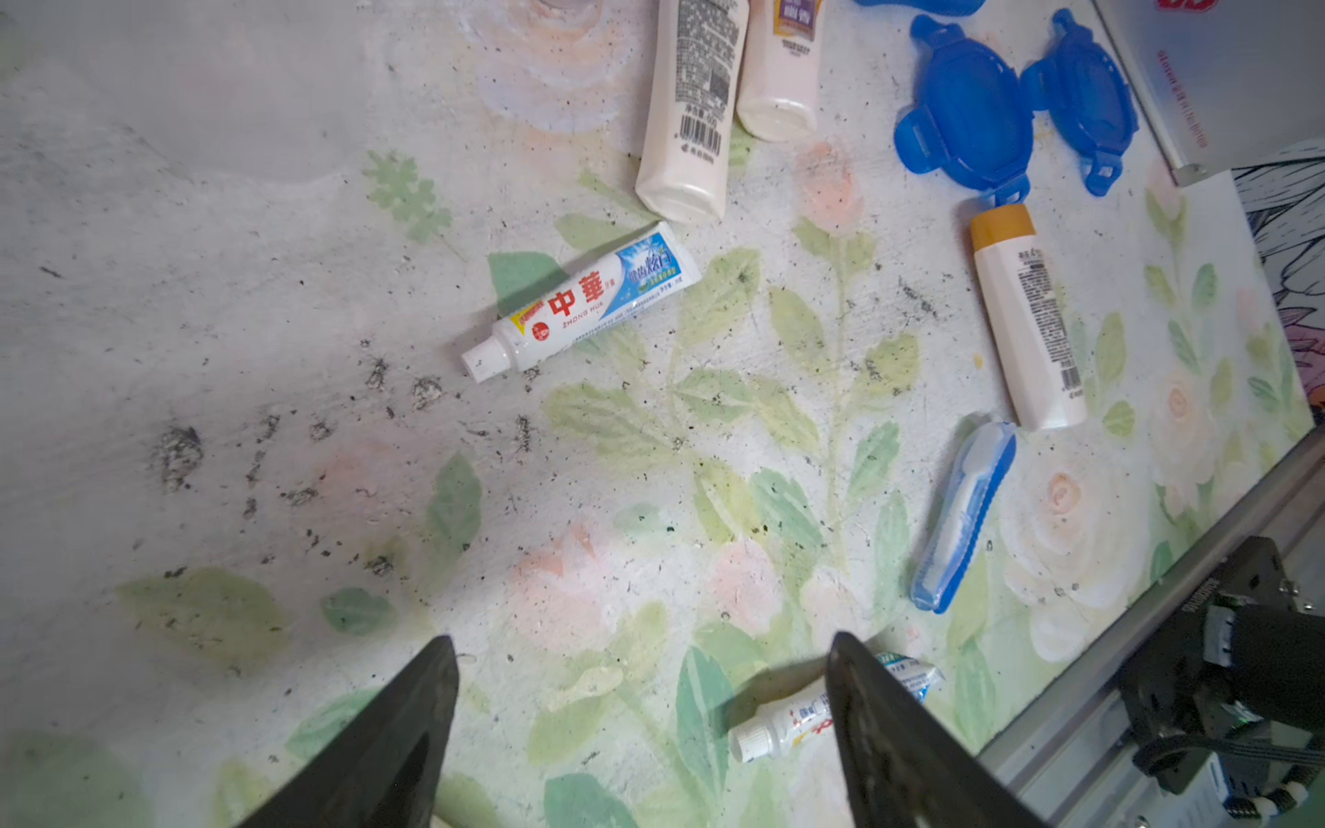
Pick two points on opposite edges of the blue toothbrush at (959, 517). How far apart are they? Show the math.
Real size ≈ 10.5 cm
Edge pixels: (921, 609), (1001, 421)
Size in the image = sqrt((1001 - 921)^2 + (609 - 421)^2) = 204 px
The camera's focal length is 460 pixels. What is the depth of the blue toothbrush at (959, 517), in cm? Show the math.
Depth = focal length * real size / size in the image = 460 * 10.5 / 204 = 23.7 cm
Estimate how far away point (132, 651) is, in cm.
13.0
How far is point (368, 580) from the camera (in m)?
0.151
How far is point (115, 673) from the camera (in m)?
0.128
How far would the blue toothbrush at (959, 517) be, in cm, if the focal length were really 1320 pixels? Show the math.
Depth = focal length * real size / size in the image = 1320 * 10.5 / 204 = 67.9 cm
